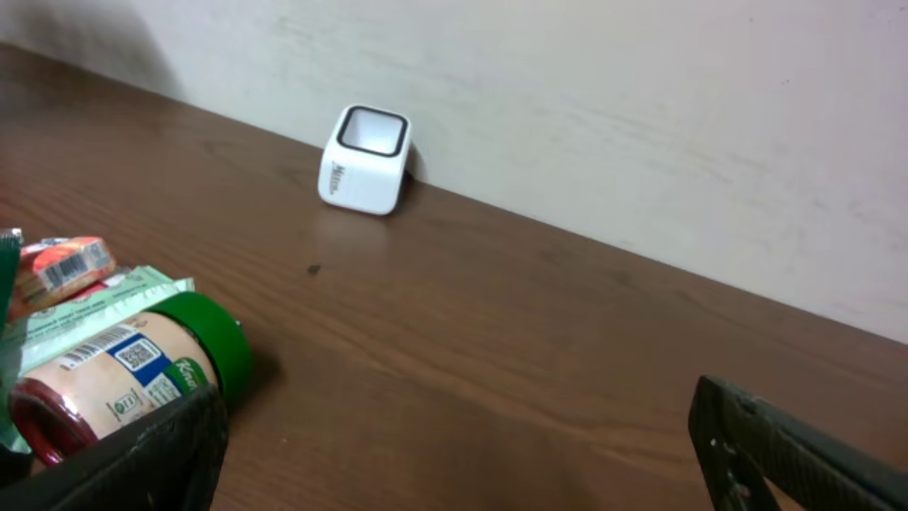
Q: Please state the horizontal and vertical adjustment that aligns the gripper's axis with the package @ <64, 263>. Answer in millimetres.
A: It's 249 millimetres left and 56 millimetres down in the gripper's frame.
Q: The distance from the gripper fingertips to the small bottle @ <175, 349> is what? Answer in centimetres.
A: 18.5 centimetres from the fingertips.
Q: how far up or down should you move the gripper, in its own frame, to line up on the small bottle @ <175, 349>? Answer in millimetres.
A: Shift 64 millimetres down.
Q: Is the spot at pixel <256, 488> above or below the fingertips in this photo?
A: The spot at pixel <256, 488> appears below the fingertips in the photo.
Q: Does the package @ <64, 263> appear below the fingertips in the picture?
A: No.
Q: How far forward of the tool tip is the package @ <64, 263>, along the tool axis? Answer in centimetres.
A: I'd say 19.0 centimetres.
